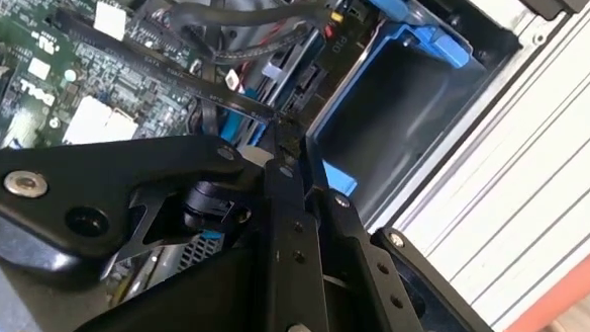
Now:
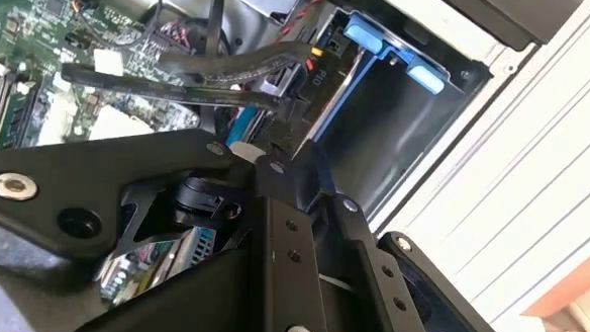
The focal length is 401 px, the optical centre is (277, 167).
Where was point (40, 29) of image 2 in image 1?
[18, 10]
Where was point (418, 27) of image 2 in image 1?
out of view
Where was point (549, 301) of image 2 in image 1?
[532, 318]
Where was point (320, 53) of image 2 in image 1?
[340, 18]
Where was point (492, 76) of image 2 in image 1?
[521, 47]
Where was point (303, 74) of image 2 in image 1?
[319, 44]
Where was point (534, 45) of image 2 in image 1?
[565, 14]
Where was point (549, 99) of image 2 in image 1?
[540, 106]
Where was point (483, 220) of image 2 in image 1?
[475, 229]
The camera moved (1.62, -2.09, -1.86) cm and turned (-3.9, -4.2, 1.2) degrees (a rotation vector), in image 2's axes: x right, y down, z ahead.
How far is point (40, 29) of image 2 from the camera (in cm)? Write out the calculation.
In image 1: (18, 10)
Lens distortion: small
Without the rotation = (18, 10) rotated by (3.9, 4.2, -1.2) degrees = (48, -9)
Disparity in y = -9 − 29 = -38 px
Pixels from centre = -9 − 167 = -176 px
Depth = (focal length × move down − pixels from centre × move ahead) / disparity = (401 × (-2.09) − (-176) × (-1.86)) / (-38) = (-838.09 − 327.36) / (-38) = -1165.45 / (-38) = 30.7 cm
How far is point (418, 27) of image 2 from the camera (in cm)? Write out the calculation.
In image 1: out of view, so can't triangulate
Estimated depth ≈ 15.7 cm
